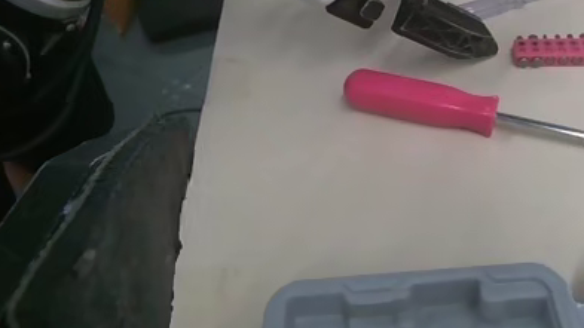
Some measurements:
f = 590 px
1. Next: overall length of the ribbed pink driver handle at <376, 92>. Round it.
My estimate is 8cm.
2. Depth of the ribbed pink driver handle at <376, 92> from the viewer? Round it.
33cm from the camera.
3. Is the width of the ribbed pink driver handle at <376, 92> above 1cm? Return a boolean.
True
